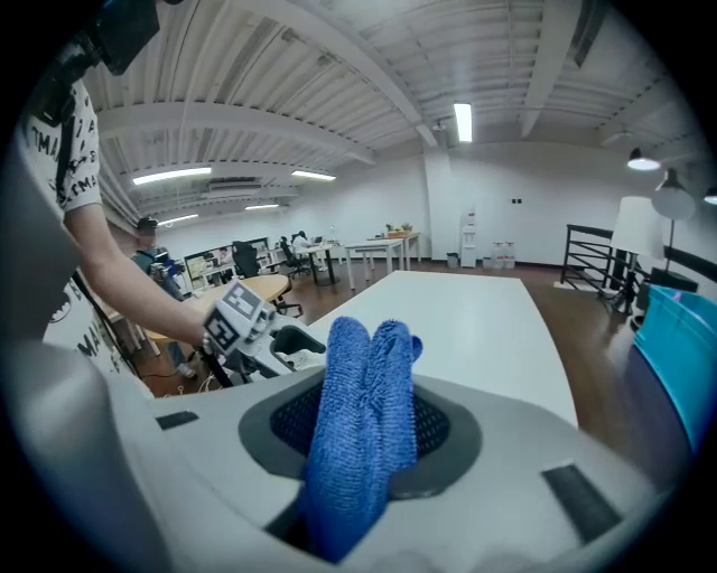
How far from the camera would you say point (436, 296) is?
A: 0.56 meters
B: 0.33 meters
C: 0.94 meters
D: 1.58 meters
A
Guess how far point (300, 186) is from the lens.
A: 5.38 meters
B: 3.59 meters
A
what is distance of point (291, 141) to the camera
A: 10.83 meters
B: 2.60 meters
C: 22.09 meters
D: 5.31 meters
B
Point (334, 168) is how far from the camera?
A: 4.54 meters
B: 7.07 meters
A
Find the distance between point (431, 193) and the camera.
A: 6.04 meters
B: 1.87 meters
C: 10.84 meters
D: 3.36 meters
D
